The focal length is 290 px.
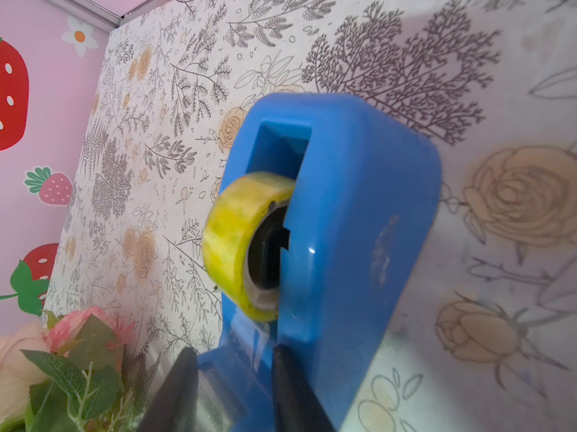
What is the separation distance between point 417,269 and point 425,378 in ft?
0.105

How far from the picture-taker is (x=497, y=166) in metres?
0.101

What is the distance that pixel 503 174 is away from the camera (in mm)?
100

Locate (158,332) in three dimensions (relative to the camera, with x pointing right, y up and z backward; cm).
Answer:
(-10.1, -8.4, -21.6)

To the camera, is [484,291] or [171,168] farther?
[171,168]

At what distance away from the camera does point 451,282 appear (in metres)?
0.105

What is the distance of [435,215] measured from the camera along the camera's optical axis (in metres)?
0.110

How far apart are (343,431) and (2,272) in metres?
0.702

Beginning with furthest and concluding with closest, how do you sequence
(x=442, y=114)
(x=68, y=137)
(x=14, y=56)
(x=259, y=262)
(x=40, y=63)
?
1. (x=68, y=137)
2. (x=40, y=63)
3. (x=14, y=56)
4. (x=442, y=114)
5. (x=259, y=262)

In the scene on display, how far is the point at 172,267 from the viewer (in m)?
0.215

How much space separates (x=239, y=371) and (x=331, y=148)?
3.23 inches

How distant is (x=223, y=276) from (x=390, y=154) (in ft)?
0.185

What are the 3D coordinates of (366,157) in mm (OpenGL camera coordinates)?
(19, 14, -78)

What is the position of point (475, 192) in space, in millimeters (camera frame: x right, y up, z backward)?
(57, 7, -104)

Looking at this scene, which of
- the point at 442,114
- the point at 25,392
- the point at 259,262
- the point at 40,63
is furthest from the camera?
the point at 40,63

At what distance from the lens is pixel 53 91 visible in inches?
18.49

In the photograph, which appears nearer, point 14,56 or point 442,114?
point 442,114

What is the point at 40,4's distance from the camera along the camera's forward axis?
1.375ft

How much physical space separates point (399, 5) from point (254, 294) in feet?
0.407

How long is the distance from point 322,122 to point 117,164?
339 mm

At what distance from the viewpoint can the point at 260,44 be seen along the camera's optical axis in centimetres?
18.3

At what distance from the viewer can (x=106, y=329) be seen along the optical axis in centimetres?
23.7
